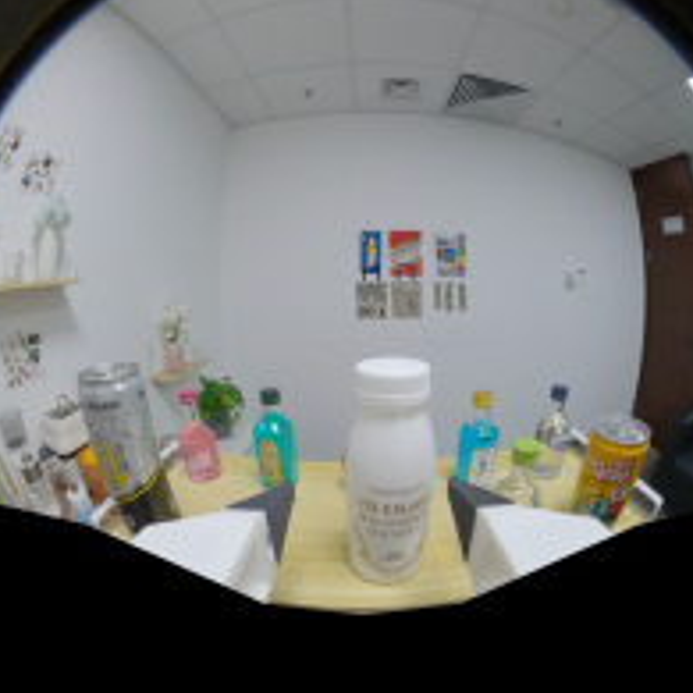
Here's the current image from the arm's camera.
1. what's the real distance the spot at (499, 207) to the spot at (549, 303)
Answer in m. A rough figure will do. Leave out the unit.
0.8
2. Distance of the spot at (246, 122) from the lens (m)? A rough figure will do. Leave out the unit.
1.8
3. distance camera the spot at (218, 321)
Answer in m. A rough figure will do. Leave out the unit.
2.0
4. More than 3 metres between the camera and the spot at (549, 303)? (Y/N)
N
